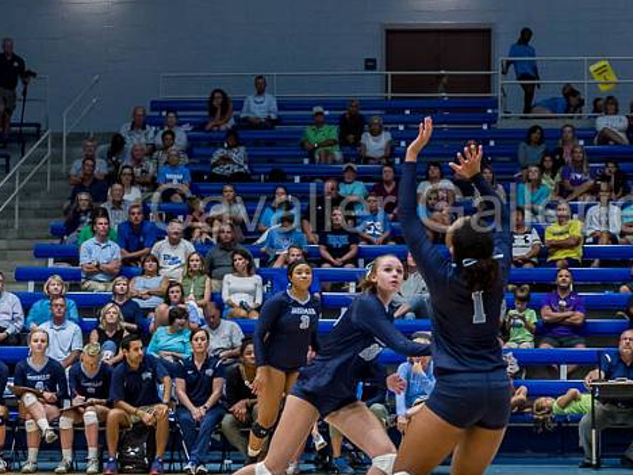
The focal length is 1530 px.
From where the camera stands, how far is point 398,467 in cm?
732

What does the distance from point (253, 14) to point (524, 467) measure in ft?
39.9

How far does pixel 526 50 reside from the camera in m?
23.8

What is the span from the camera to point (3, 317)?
18.4 meters

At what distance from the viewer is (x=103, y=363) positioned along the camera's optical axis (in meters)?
16.4

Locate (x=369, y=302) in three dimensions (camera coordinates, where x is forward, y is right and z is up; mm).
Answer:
(8897, 310, -376)

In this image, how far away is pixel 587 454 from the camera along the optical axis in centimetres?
1577

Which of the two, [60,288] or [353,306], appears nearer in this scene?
[353,306]

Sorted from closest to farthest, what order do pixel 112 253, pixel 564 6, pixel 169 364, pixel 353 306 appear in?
pixel 353 306, pixel 169 364, pixel 112 253, pixel 564 6

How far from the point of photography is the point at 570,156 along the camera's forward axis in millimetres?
20585

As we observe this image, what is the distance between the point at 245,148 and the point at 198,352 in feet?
22.9

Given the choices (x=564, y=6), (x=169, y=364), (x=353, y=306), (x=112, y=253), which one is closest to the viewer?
(x=353, y=306)

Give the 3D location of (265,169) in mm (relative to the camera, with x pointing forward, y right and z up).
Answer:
(22473, -737, 989)

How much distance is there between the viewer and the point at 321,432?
1551 centimetres

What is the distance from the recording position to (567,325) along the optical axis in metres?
17.6

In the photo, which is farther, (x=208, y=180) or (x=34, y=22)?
(x=34, y=22)

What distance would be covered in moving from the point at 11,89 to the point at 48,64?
1730mm

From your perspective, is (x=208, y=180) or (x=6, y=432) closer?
(x=6, y=432)

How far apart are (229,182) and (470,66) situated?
5.40 metres

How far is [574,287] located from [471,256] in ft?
39.1

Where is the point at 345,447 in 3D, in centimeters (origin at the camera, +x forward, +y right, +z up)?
(1602, 31, -218)

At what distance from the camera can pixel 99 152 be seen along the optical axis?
968 inches

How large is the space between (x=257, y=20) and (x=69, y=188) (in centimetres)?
450
